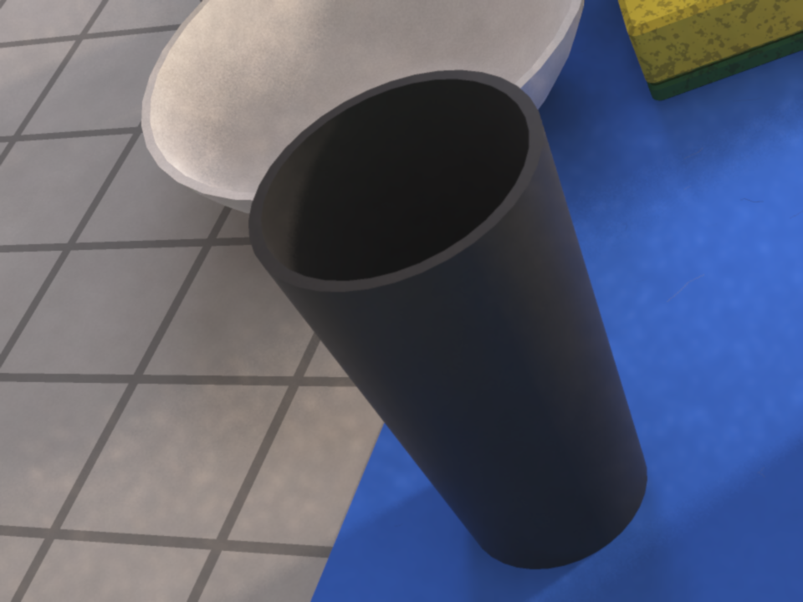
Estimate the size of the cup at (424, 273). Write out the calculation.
Real size ≈ 12.1 cm
Opposite edges: (368, 89), (513, 565)
Apparent size = √((513 − 368)² + (565 − 89)²) = 498 px
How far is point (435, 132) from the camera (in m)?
0.417
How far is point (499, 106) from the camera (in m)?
0.400
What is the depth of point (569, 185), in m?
0.539
